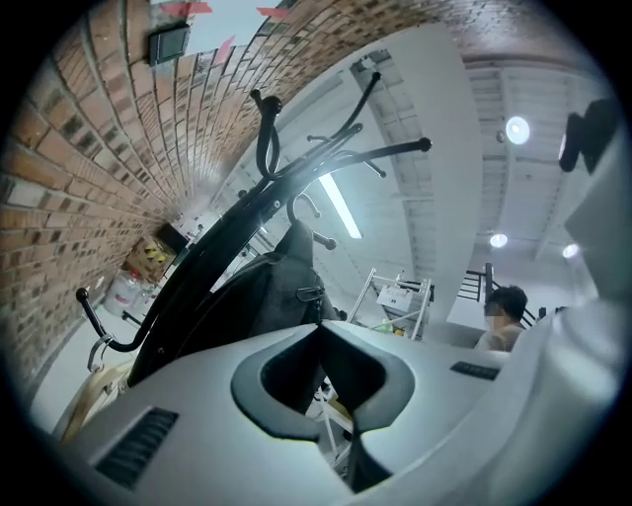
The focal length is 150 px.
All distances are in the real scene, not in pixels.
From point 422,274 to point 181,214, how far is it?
13.899 ft

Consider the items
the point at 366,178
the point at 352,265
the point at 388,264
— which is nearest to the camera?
the point at 366,178

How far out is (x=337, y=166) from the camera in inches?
8.37

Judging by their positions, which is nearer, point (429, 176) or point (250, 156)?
point (429, 176)

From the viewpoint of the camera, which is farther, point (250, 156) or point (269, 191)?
point (250, 156)

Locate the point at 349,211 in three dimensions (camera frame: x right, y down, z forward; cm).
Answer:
(39.2, -48.8, 179.9)

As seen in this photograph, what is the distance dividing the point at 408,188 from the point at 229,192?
3.945 metres

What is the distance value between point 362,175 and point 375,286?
1.347m

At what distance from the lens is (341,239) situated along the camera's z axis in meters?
3.156

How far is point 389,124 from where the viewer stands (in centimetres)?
108.0

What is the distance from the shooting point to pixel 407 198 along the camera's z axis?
1.418 meters

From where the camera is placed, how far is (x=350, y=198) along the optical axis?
212.1 centimetres

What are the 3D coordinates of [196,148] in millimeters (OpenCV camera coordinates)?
(-752, -635, 660)

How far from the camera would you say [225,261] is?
163mm

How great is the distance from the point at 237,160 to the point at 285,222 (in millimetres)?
2156

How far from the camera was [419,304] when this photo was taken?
47.67 inches

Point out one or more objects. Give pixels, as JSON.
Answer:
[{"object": "bag", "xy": [277, 291]}]

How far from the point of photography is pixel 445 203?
103.6 cm
